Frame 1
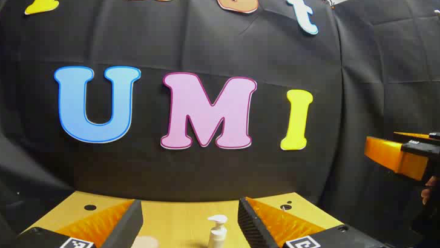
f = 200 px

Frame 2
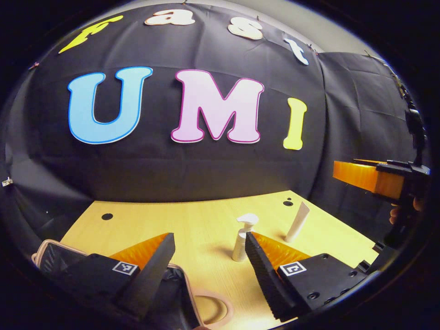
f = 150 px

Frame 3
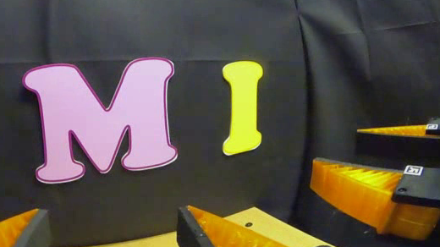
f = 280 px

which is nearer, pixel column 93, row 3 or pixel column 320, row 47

pixel column 93, row 3

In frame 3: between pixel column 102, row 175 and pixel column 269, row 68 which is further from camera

pixel column 269, row 68

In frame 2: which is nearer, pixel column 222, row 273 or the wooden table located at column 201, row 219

pixel column 222, row 273

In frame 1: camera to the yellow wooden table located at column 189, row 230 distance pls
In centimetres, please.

~60.6 cm

